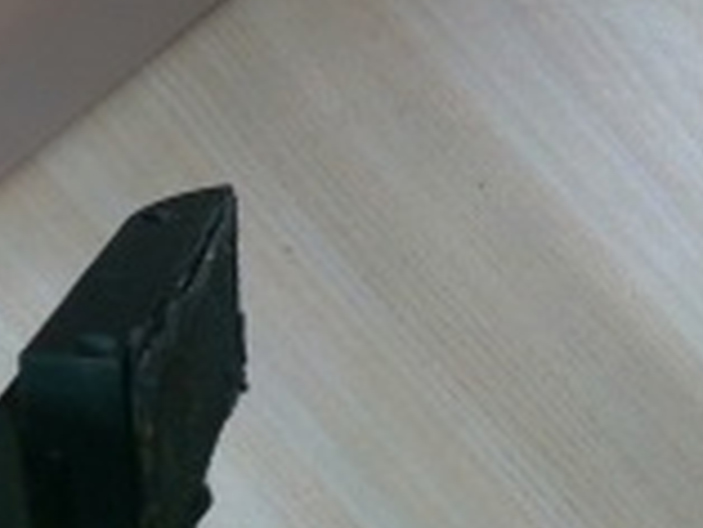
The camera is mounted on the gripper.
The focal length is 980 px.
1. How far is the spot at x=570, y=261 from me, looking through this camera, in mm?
It's about 215 millimeters away.
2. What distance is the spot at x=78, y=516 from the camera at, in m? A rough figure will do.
Depth: 0.07 meters.
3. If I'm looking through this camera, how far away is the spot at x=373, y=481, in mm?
That's 215 millimeters.
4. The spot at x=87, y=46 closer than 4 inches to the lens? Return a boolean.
False
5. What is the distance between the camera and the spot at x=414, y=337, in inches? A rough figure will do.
The camera is 8 inches from the spot at x=414, y=337.
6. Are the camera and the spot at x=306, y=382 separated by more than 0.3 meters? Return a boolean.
False
